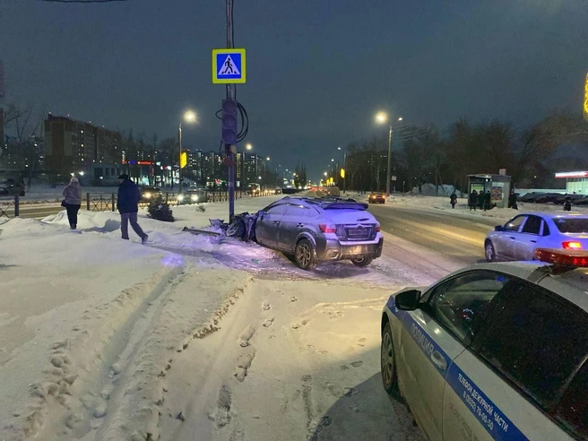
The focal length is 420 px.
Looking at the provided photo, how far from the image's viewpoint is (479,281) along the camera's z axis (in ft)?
9.50

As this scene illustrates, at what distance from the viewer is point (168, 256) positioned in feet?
26.7

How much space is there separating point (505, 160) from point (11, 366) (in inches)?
2370

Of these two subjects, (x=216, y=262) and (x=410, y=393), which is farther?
(x=216, y=262)

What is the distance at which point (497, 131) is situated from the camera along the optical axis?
54875 millimetres

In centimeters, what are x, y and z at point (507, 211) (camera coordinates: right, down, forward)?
(1533, -61, 3038)

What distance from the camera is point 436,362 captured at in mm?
2637

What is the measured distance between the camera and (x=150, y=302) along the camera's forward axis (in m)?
5.41

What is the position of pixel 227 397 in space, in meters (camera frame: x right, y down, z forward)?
(-0.58, 1.55, 3.71)

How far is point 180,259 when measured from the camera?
8172 mm

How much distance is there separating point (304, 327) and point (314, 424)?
2159 mm

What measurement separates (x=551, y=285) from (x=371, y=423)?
195cm

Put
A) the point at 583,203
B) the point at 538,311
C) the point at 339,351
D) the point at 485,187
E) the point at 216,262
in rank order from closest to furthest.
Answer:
the point at 538,311, the point at 339,351, the point at 216,262, the point at 485,187, the point at 583,203

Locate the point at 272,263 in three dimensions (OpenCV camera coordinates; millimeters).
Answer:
(-498, 985, 9594)

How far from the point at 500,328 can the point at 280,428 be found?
1906 millimetres

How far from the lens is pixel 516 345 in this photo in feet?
6.89

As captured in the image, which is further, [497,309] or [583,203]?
[583,203]

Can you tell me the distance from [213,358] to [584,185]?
62192mm

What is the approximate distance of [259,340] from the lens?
5051 millimetres

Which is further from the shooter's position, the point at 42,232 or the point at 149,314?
the point at 42,232

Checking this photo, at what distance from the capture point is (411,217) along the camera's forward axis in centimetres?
2569

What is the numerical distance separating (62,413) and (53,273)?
3.99 metres

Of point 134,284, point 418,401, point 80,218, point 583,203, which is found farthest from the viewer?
point 583,203
